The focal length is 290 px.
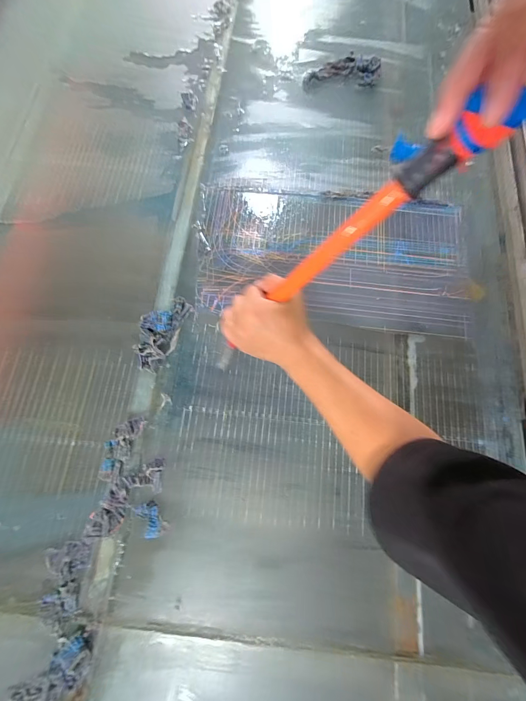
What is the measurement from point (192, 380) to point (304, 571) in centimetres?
30.5

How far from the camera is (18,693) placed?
13.71 inches

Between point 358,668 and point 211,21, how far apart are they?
4.031 feet

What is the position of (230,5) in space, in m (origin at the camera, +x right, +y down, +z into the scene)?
(-0.079, -0.828, 0.707)

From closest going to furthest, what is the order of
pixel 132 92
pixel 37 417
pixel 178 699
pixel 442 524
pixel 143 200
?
pixel 442 524
pixel 178 699
pixel 37 417
pixel 143 200
pixel 132 92

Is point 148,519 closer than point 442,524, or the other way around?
point 442,524

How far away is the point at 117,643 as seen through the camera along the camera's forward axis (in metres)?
0.367

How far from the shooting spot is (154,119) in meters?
0.601

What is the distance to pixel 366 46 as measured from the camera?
65.8cm

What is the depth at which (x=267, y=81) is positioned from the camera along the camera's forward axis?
2.072ft

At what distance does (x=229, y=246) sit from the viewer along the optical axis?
51.9cm

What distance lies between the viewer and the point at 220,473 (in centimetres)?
41.7

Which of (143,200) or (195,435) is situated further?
(143,200)

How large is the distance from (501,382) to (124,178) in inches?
29.48

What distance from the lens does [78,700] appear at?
35.4cm

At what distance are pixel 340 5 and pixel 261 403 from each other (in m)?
0.961

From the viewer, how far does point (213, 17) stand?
690 millimetres

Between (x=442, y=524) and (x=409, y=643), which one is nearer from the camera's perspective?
(x=442, y=524)

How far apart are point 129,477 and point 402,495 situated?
354 millimetres

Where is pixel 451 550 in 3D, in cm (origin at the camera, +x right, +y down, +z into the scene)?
(12.2, 13.0, 19.1)

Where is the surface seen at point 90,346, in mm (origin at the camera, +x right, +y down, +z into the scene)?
(-274, -6, 468)

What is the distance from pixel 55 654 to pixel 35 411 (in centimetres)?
30.4

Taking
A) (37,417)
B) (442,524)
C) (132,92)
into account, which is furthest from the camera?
(132,92)
